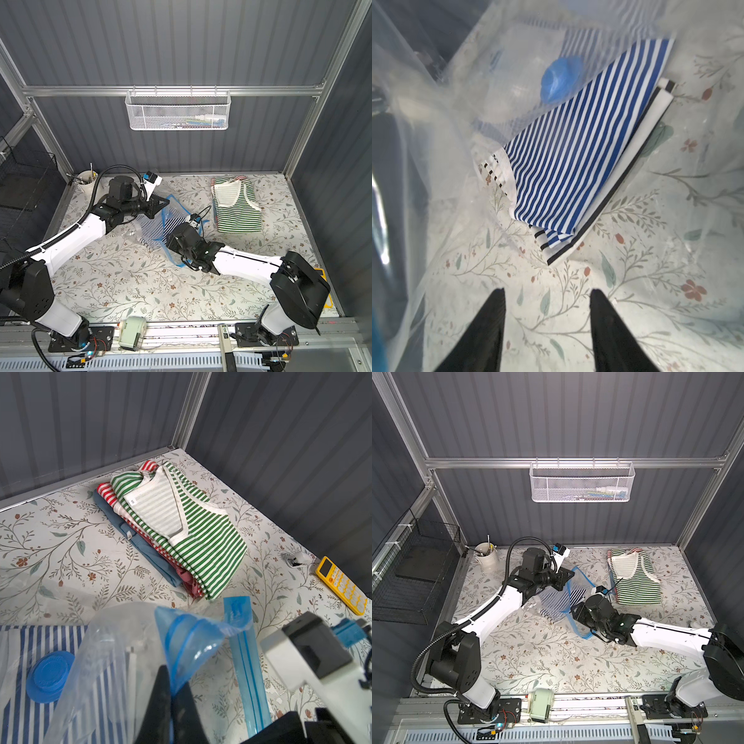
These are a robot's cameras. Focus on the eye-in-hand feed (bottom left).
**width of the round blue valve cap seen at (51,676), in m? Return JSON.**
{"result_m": 0.045}

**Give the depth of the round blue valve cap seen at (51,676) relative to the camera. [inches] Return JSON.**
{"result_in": 9.6}

